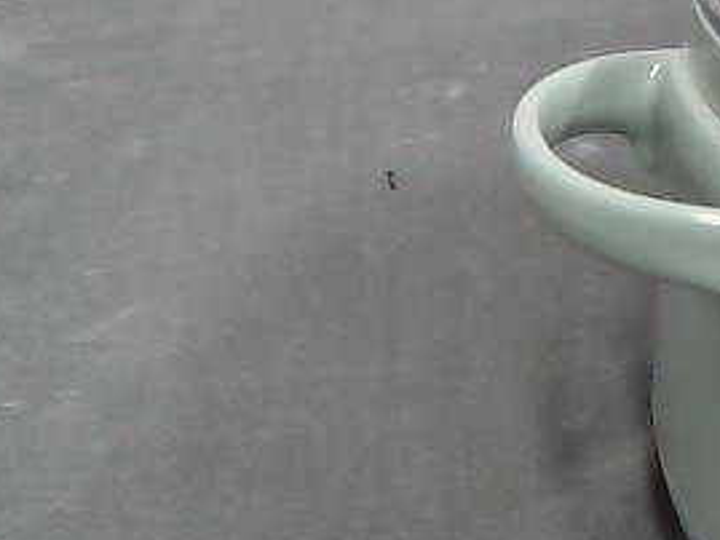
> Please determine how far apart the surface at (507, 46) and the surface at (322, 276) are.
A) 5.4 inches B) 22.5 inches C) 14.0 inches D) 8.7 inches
D) 8.7 inches
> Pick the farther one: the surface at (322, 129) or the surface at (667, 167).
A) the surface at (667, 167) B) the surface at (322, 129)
B) the surface at (322, 129)
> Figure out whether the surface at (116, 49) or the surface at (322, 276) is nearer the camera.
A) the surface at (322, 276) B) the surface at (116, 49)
A) the surface at (322, 276)
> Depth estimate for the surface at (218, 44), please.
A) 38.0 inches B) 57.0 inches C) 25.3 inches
C) 25.3 inches
